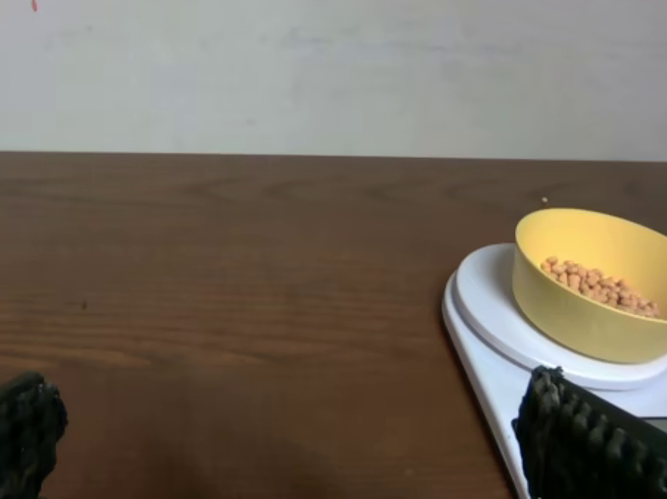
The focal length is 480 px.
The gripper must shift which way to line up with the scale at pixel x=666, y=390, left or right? right
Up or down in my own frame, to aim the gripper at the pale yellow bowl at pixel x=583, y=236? down
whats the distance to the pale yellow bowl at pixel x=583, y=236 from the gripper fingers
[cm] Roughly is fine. roughly 33 centimeters
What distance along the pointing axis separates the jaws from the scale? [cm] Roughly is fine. roughly 15 centimeters
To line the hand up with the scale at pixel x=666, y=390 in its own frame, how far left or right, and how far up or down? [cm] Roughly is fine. right: 22 centimeters / down: 14 centimeters
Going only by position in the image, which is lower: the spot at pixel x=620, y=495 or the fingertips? the spot at pixel x=620, y=495
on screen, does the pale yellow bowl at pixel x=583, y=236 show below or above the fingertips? above
